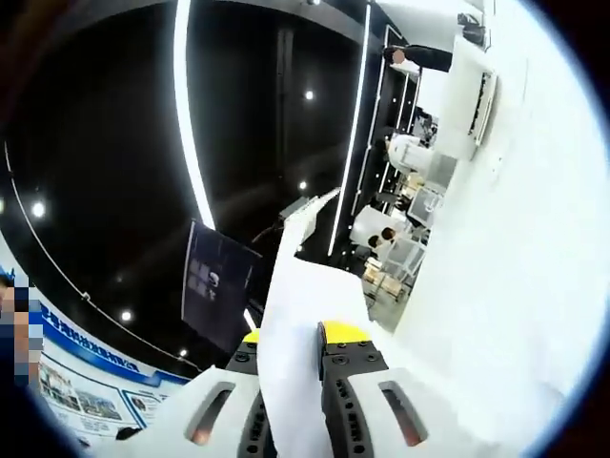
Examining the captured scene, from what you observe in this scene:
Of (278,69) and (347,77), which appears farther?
(347,77)

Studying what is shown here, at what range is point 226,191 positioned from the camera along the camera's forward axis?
2471 mm

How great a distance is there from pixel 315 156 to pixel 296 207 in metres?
1.04

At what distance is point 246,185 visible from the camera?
268.7 cm

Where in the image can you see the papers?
(295,324)

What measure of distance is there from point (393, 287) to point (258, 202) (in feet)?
12.89

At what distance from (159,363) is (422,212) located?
4570 millimetres

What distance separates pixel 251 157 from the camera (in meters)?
2.53

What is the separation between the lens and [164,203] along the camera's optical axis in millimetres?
1828

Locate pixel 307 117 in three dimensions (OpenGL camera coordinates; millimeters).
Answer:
(32, 1851, -2907)

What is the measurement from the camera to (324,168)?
393.9cm

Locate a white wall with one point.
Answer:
[515,239]

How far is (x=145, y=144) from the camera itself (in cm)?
136.2

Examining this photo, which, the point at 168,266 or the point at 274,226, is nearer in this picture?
the point at 168,266

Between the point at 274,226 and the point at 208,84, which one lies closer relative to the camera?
the point at 208,84

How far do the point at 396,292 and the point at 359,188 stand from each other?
10.489 feet

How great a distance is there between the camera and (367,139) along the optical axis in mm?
4867

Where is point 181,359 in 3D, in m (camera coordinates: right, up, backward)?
(-2.452, -2.530, -2.814)

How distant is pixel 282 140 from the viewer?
2.79 metres
